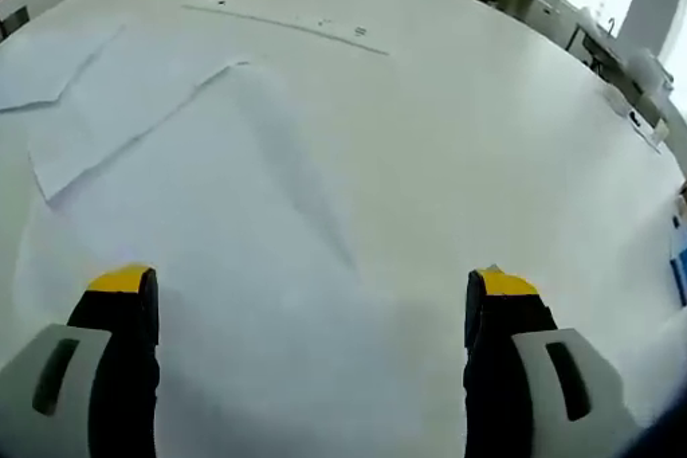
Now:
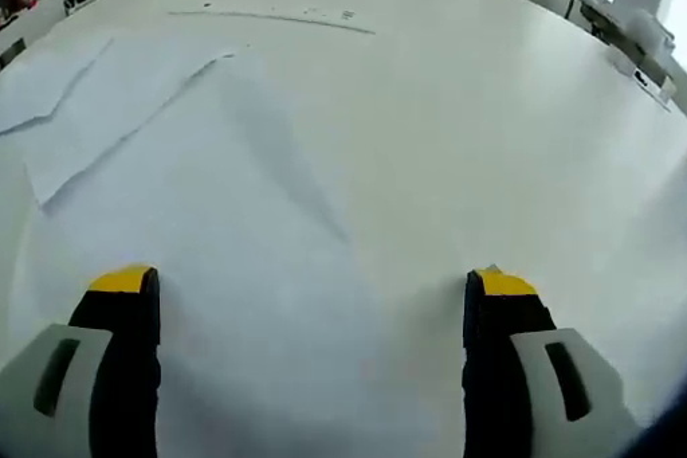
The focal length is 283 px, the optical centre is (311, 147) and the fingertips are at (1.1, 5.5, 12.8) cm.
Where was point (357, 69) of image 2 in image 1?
[368, 90]
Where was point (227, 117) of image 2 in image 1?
[238, 125]
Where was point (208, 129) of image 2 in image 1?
[222, 139]
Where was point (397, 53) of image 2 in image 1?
[407, 77]
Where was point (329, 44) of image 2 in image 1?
[341, 60]
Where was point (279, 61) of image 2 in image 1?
[293, 74]
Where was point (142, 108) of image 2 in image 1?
[155, 107]
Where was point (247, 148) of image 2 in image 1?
[260, 162]
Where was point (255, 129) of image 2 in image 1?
[268, 143]
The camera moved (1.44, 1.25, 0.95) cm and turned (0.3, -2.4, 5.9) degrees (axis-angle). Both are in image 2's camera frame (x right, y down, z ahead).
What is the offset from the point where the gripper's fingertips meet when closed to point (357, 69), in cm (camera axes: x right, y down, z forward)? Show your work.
In image 1: (368, 90)
Lens distortion: too large to triangulate
Estimated depth ≈ 22.3 cm
Right of the camera ≈ 3.7 cm
Down from the camera ≈ -6.4 cm
Offset = (right, down, depth) - fingertips = (3.7, -6.4, 22.3) - (1.1, 5.5, 12.8) = (2.6, -11.9, 9.5) cm
Between the fingers? no
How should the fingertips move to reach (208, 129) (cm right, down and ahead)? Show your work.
In image 1: (222, 139)
Lens distortion: small
Without the rotation = (222, 139) rotated by (-0.3, 2.4, -5.9) degrees = (235, 149)
Parallax in x = 235 - 208 = 27 px
Pixels from centre = 235 - 311 = -76 px
Depth = (focal length · move right - pixels from centre · move ahead) / parallax = (283 · 1.44 - (-76) · 0.95) / 27 = (407.52 - (-72.2)) / 27 = 479.72 / 27 = 17.8 cm
Right of the camera ≈ -6.8 cm
Down from the camera ≈ -1.2 cm
Offset = (right, down, depth) - fingertips = (-6.8, -1.2, 17.8) - (1.1, 5.5, 12.8) = (-7.9, -6.7, 5.0) cm
Between the fingers? no
